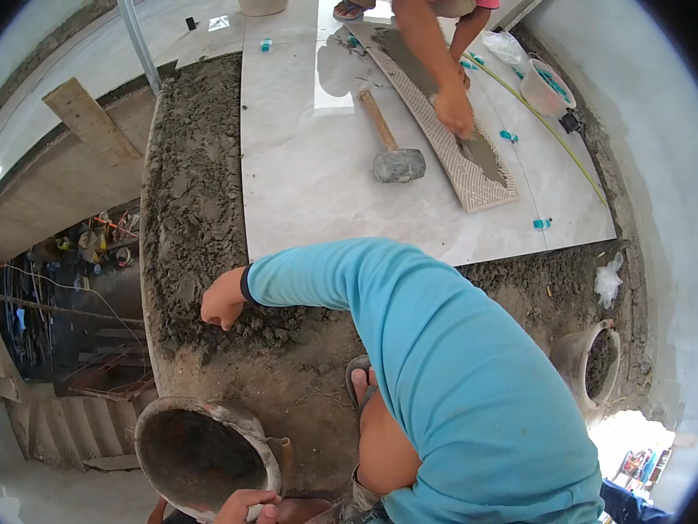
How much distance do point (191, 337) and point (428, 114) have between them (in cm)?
81.0

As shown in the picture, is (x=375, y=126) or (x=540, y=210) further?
(x=540, y=210)

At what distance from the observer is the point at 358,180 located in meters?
0.580

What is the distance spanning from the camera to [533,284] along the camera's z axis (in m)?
0.672

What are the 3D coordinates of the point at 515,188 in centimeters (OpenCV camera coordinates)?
(47.4, -21.6, 63.8)

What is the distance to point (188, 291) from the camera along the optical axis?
483 mm

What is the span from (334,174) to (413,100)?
0.331m

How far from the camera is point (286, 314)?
0.544 meters

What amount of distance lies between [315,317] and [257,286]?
23.7 cm

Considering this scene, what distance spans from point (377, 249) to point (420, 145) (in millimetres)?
460

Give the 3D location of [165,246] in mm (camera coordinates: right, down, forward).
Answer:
(-402, -41, 491)

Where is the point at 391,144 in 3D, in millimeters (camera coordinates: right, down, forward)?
(99, -267, 563)

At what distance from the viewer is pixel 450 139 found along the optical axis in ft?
2.013

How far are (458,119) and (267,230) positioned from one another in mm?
484

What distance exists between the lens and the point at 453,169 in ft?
1.945

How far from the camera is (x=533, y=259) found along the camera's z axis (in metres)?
0.665

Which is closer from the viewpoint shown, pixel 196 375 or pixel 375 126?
pixel 196 375

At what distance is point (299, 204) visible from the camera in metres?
0.547

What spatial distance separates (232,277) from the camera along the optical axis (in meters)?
0.374

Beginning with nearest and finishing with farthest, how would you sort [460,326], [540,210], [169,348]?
[460,326]
[169,348]
[540,210]

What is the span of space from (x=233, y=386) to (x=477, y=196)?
727 millimetres

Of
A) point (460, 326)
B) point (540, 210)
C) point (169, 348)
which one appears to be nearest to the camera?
point (460, 326)
